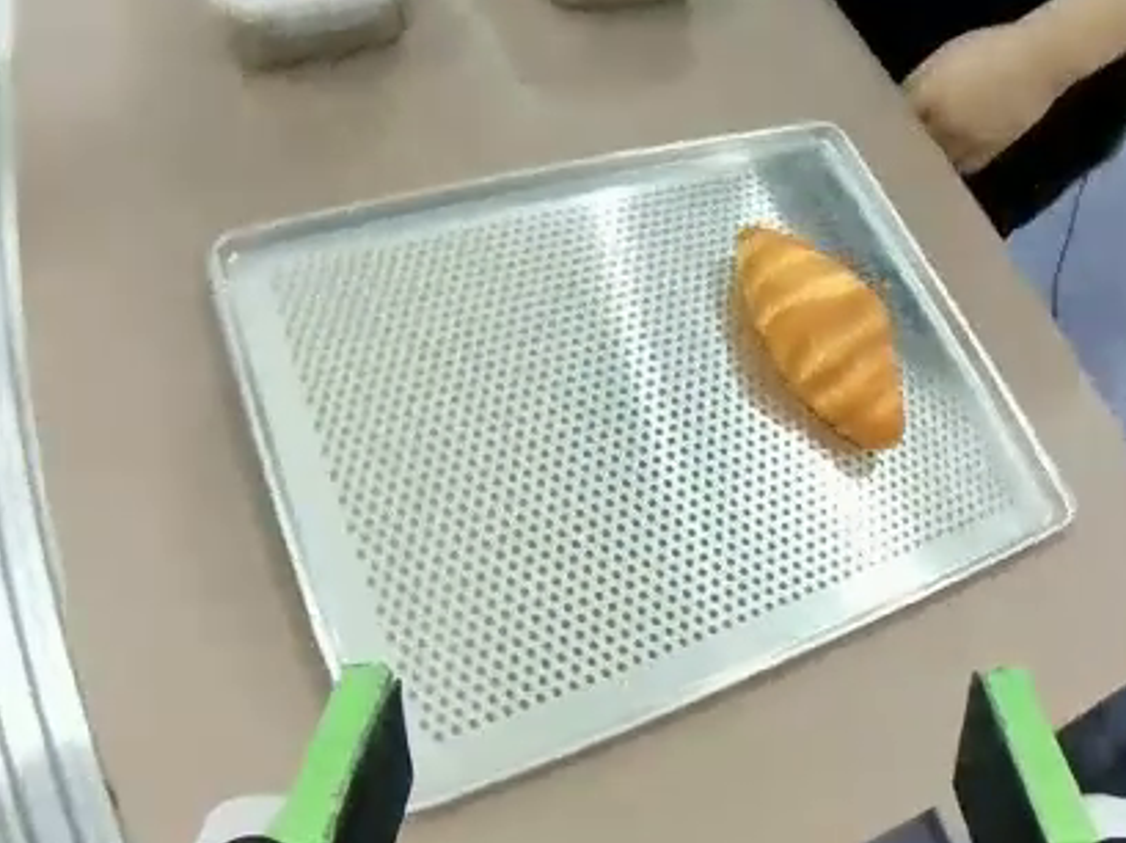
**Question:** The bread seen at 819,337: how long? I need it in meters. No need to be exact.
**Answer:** About 0.14 meters, I think.

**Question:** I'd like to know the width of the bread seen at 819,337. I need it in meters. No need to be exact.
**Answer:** That'd be about 0.07 meters.

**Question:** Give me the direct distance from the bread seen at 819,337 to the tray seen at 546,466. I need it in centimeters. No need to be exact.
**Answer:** Approximately 16 centimeters.

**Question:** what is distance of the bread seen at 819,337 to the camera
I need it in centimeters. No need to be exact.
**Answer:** 52 centimeters from the camera.

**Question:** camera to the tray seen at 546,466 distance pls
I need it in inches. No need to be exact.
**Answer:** The tray seen at 546,466 sits about 19 inches away.

